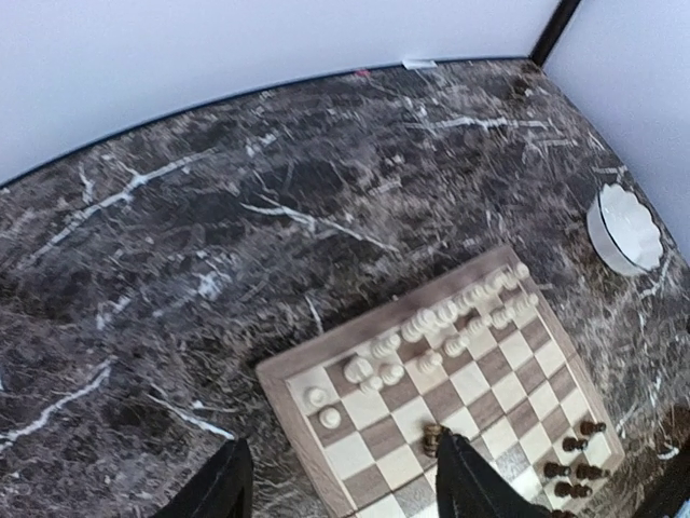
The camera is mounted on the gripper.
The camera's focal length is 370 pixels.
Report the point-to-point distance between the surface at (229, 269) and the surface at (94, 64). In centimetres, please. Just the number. 30.4
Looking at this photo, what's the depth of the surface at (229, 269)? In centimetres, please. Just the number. 34.8
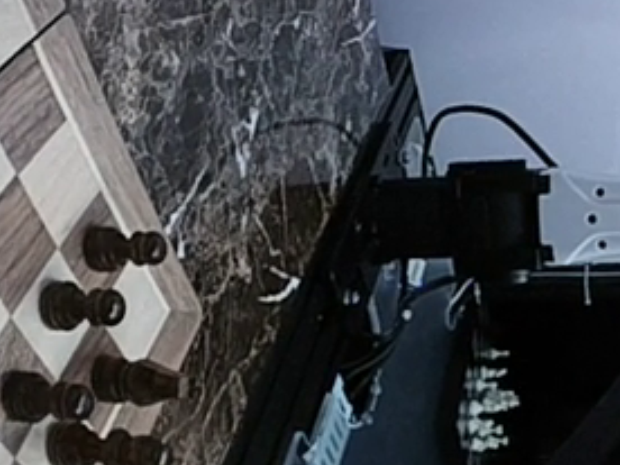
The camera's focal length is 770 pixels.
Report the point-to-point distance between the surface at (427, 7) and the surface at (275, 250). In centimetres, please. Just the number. 35.8
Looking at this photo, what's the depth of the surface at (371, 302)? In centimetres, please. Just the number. 58.1
